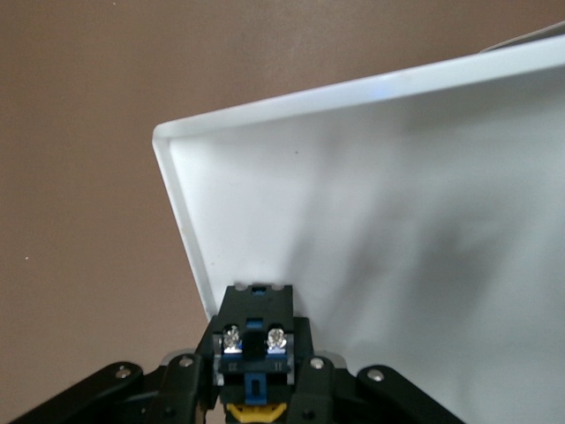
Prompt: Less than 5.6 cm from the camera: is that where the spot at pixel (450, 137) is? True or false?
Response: False

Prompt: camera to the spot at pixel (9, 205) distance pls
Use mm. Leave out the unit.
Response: 414

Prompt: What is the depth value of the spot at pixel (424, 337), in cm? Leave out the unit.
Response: 16.8

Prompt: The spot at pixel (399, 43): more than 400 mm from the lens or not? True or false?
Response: False

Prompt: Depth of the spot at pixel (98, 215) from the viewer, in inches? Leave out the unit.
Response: 15.8

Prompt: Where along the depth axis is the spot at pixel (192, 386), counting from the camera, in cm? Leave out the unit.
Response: 10.3

